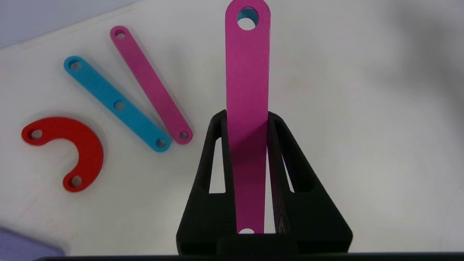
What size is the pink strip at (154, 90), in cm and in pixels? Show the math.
True size ≈ 13.2 cm
Edges: (115, 26), (187, 143)
Size in the image = √((187 − 115)² + (143 − 26)²) = 137 px
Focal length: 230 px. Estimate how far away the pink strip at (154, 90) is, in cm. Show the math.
Depth = focal length × true size ÷ size in the image = 230 × 13.2 ÷ 137 = 22.2 cm
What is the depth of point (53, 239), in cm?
19.2
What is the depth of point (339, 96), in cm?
29.5
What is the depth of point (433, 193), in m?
0.315
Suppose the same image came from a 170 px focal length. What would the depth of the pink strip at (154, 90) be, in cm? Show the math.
Depth = focal length × true size ÷ size in the image = 170 × 13.2 ÷ 137 = 16.4 cm
